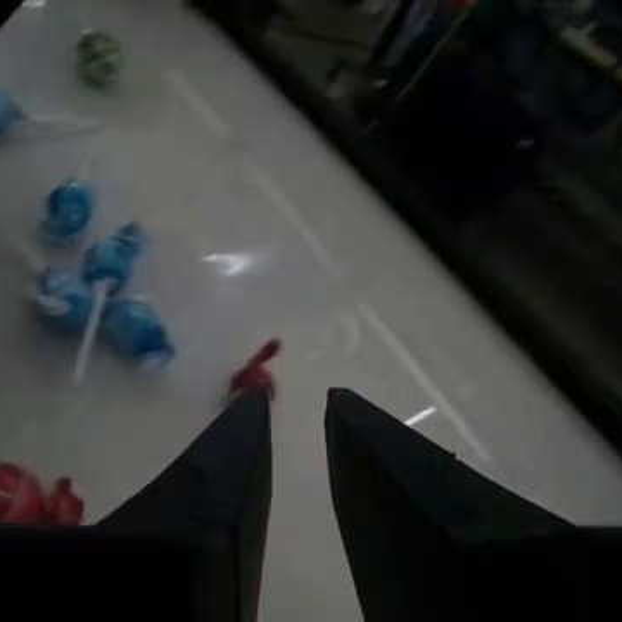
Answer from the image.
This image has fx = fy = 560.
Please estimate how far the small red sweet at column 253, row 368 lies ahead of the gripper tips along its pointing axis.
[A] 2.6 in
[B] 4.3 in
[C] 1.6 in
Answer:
B
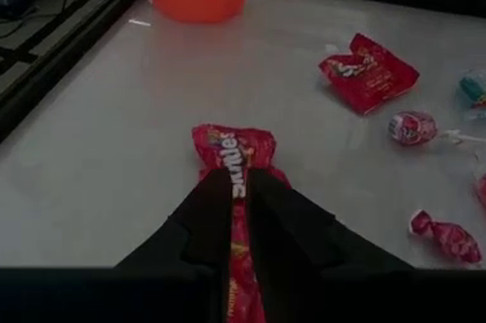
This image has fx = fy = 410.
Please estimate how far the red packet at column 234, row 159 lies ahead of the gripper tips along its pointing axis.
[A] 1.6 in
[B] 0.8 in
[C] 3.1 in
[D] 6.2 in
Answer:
D
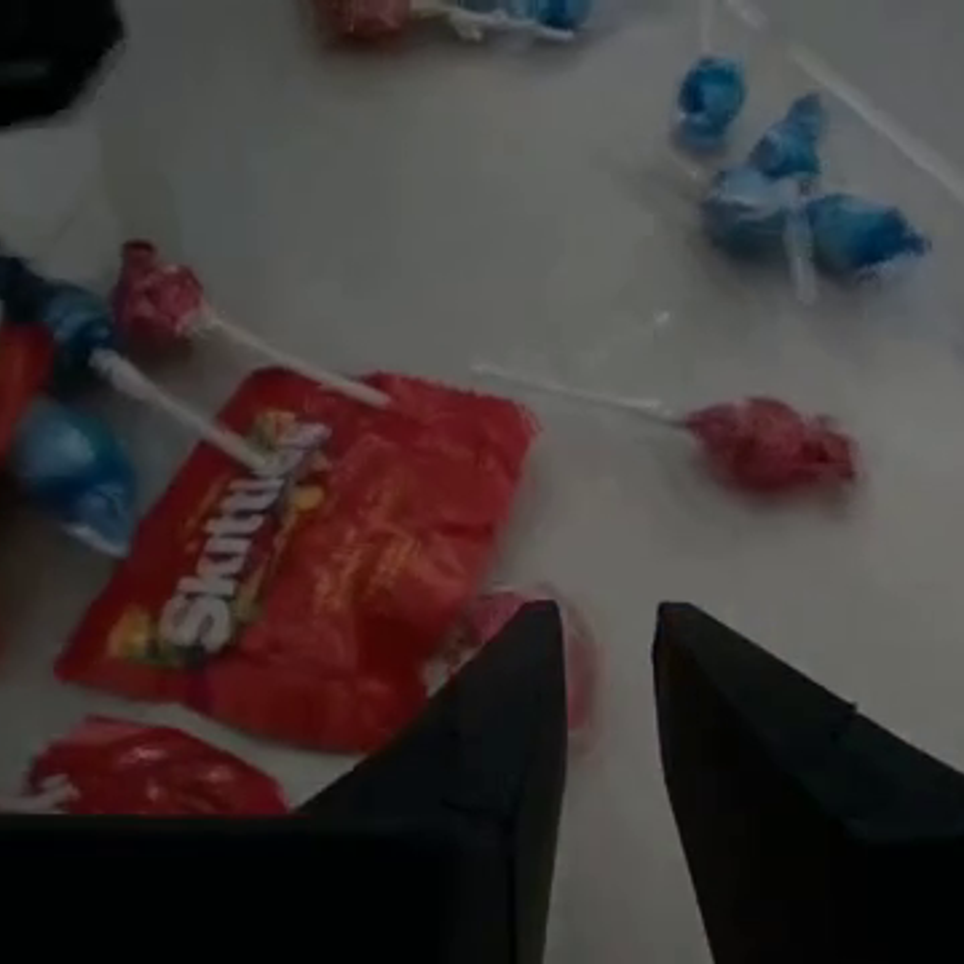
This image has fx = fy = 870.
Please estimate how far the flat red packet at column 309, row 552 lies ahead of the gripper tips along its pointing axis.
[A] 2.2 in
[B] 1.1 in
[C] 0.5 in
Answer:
A
